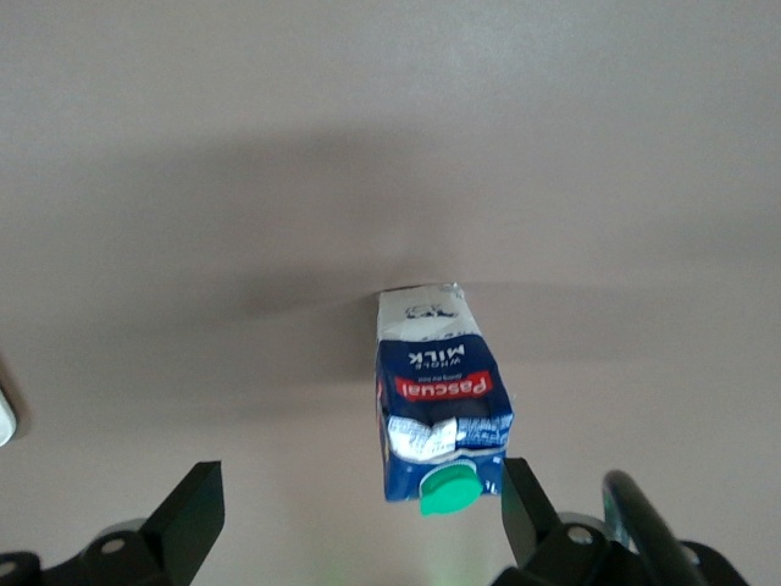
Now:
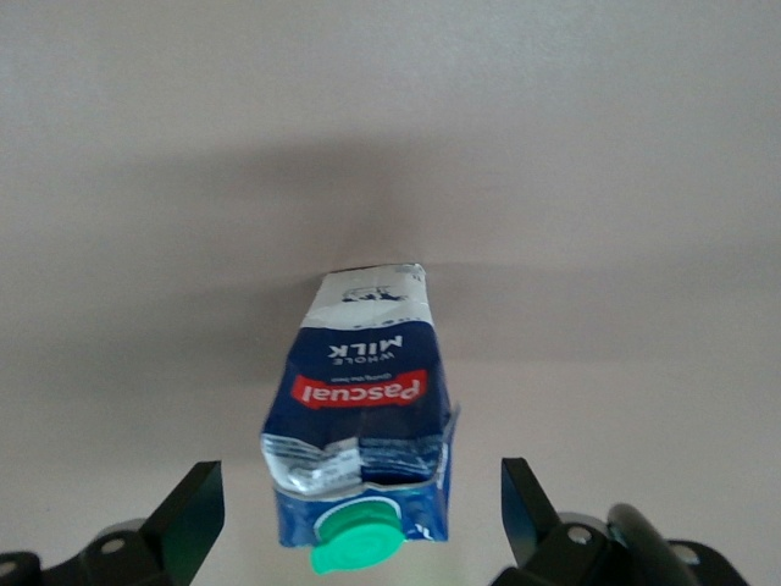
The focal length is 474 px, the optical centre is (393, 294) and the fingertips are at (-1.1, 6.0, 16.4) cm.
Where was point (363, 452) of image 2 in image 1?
[459, 428]
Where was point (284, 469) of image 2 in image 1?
[405, 442]
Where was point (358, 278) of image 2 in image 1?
[411, 297]
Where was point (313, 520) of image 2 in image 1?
[419, 479]
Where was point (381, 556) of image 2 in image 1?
[466, 502]
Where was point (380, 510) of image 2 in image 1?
[466, 470]
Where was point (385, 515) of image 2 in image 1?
[470, 473]
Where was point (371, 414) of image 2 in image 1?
[455, 403]
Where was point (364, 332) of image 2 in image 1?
[431, 343]
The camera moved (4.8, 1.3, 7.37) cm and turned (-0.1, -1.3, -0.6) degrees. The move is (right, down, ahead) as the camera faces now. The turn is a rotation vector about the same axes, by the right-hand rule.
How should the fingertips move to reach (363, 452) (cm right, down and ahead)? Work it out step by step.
In image 1: (459, 428)
Lens distortion: small
Without the rotation = (459, 428) rotated by (0.1, 1.3, 0.6) degrees = (469, 428)
Disparity in x = 469 - 363 = 106 px
Pixels from centre = 469 - 393 = 76 px
Depth = (focal length * move right - pixels from centre * move ahead) / disparity = (474 * 4.8 - 76 * 7.37) / 106 = (2275.2 - 560.12) / 106 = 1715.08 / 106 = 16.2 cm
Right of the camera = (x - centre x) * depth / focal length = (363 - 393) * 16.2 / 474 = -1.0 cm
Down from the camera = (y - centre y) * depth / focal length = (452 - 294) * 16.2 / 474 = 5.4 cm
From the fingertips = (right, down, depth) - fingertips = (-1.0, 5.4, 16.2) - (-1.1, 6.0, 16.4) = (0.1, -0.6, -0.2) cm
If I closed now, would that point be between the fingertips? yes
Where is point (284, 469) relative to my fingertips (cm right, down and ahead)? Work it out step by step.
In image 1: (405, 442)
Lens distortion: small
Without the rotation = (405, 442) rotated by (0.1, 1.3, 0.6) degrees = (414, 441)
Disparity in x = 414 - 284 = 130 px
Pixels from centre = 414 - 393 = 21 px
Depth = (focal length * move right - pixels from centre * move ahead) / disparity = (474 * 4.8 - 21 * 7.37) / 130 = (2275.2 - 154.77) / 130 = 2120.43 / 130 = 16.3 cm
Right of the camera = (x - centre x) * depth / focal length = (284 - 393) * 16.3 / 474 = -3.7 cm
Down from the camera = (y - centre y) * depth / focal length = (469 - 294) * 16.3 / 474 = 6.0 cm
From the fingertips = (right, down, depth) - fingertips = (-3.7, 6.0, 16.3) - (-1.1, 6.0, 16.4) = (-2.6, 0.0, -0.1) cm
If I closed now, would that point be between the fingertips? maybe
